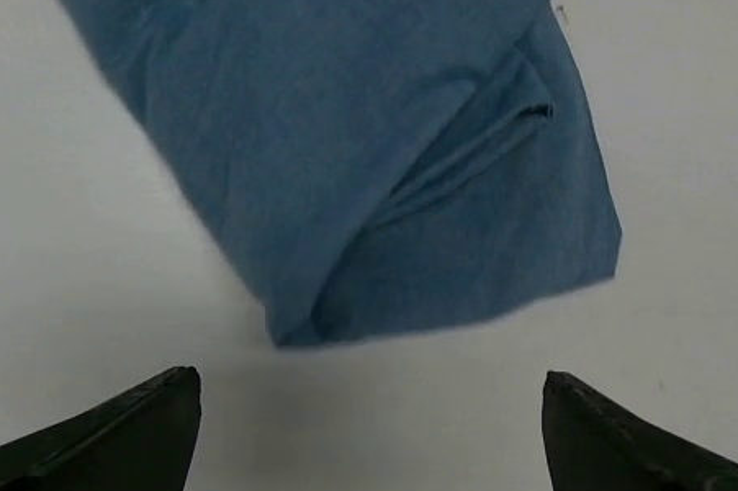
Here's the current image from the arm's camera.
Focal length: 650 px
* **the blue cloth located at <354, 84> left-right offset from the fingertips:** 1 cm left.
* **the blue cloth located at <354, 84> forward distance from tips along the approach axis:** 14 cm.
